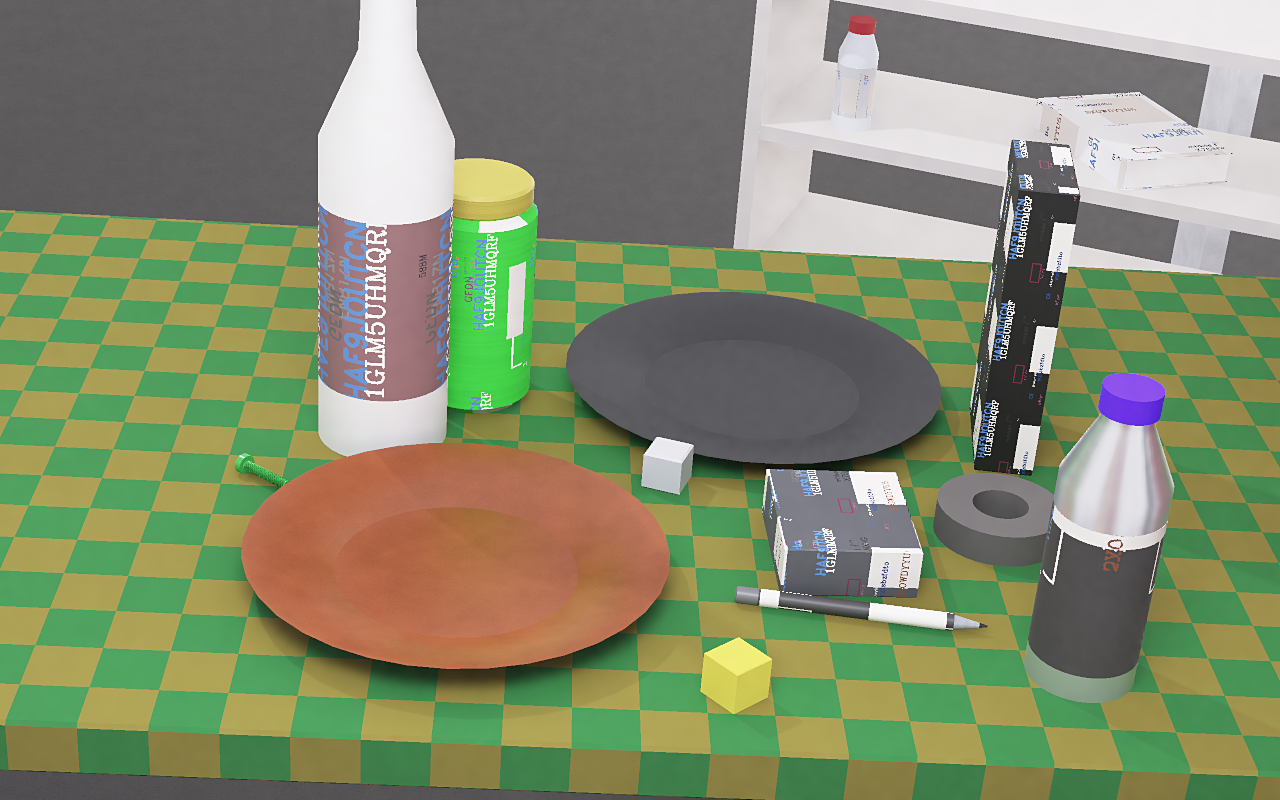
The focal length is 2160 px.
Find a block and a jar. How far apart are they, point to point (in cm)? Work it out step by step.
Block: pixel (667, 465), depth ≈ 123.8 cm
Jar: pixel (491, 285), depth ≈ 127.1 cm
Offset in the image plane ≈ 14.7 cm
Depth offset = 127.1 − 123.8 = 3.3 cm
Straight-line distance = √(offset in the image plane² + depth offset²) = √(14.7² + 3.3²) = 15.1 cm
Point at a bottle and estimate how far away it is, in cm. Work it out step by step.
Location: (1102, 548)
Opposite edges: (1072, 700), (1137, 374)
Apparent size = √((1137 − 1072)² + (700 − 374)²) = 332 px
Physical size ≈ 17.1 cm
Distance = focal length × physical size ÷ apparent size = 2160 × 17.1 ÷ 332 = 111.3 cm
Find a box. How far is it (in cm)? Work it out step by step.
Location: (841, 533)
Opposite edges: (766, 531), (916, 535)
Apparent size = √((916 − 766)² + (535 − 531)²) = 150 px
Physical size ≈ 8.2 cm
Distance = focal length × physical size ÷ apparent size = 2160 × 8.2 ÷ 150 = 118.1 cm
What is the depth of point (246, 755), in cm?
102.7
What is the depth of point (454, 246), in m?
1.26
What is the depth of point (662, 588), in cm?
112.1
